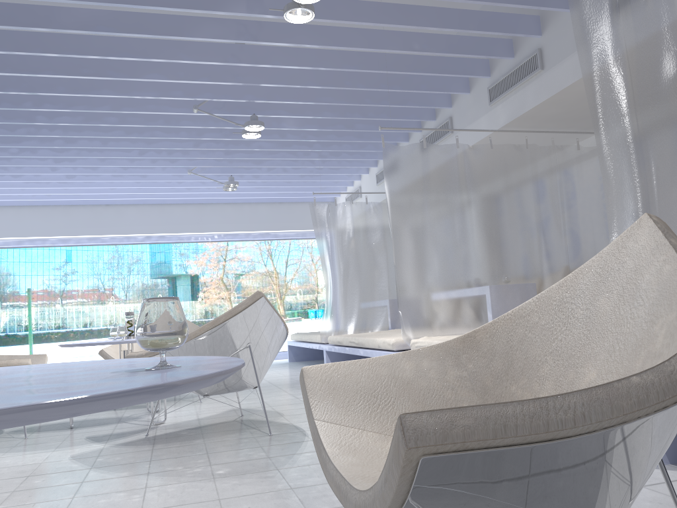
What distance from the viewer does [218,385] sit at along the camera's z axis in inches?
126

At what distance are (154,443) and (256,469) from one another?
949mm

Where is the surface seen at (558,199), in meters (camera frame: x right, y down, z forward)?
(1.77, -0.44, 4.73)

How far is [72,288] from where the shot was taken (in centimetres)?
995

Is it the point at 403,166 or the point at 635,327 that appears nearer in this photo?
the point at 635,327

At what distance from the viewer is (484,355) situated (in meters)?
1.45

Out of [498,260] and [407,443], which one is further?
[498,260]

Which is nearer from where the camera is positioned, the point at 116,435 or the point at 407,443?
the point at 407,443

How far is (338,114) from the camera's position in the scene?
5.53 m

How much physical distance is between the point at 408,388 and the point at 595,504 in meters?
0.63

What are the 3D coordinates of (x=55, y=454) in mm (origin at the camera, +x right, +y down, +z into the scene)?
(-1424, 1007, 2953)

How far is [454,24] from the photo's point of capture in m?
3.95

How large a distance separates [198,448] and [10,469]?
827 millimetres

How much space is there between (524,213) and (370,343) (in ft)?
5.31

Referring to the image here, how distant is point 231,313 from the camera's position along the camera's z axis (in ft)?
10.1

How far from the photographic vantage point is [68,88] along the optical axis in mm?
4575

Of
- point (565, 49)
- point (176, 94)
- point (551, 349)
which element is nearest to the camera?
point (551, 349)

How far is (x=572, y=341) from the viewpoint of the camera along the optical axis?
1257mm

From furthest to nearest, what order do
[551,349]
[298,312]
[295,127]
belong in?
[298,312]
[295,127]
[551,349]

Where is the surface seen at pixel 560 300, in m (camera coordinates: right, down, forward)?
(0.51, 0.11, 1.35)

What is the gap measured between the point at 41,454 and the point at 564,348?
274 cm

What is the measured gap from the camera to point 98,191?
25.8 feet

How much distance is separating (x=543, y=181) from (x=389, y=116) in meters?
1.67
